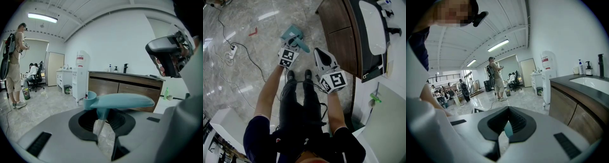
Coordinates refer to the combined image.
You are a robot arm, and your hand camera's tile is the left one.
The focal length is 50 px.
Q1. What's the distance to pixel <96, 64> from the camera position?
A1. 1134 mm

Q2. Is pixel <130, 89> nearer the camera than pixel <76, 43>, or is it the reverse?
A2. Pixel <130, 89>

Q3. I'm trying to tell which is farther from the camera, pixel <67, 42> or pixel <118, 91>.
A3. Pixel <67, 42>

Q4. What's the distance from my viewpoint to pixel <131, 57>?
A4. 733 mm

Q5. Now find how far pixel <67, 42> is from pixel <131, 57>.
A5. 3649 mm

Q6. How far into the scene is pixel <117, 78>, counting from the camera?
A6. 433 mm

